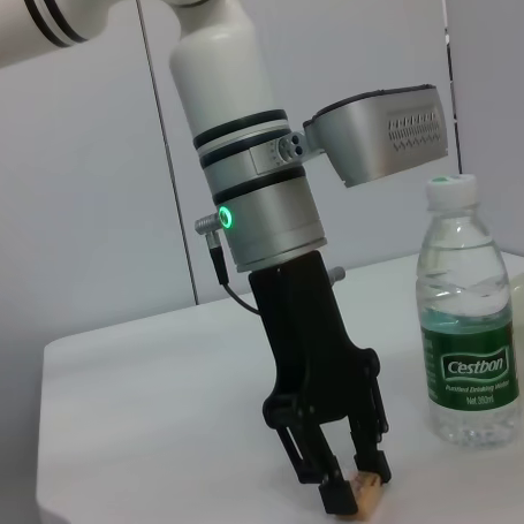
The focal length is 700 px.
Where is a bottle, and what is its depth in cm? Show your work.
Location: (464, 304)
Opposite edges: (452, 176), (477, 447)
Span in the image = √((477 - 452)² + (447 - 176)²) = 272 px
Real span ≈ 18.0 cm
Depth = focal length × real span / span in the image = 700 × 18.0 / 272 = 46.3 cm
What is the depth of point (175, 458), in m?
0.52
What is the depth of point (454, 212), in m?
0.45
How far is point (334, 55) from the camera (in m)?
0.91
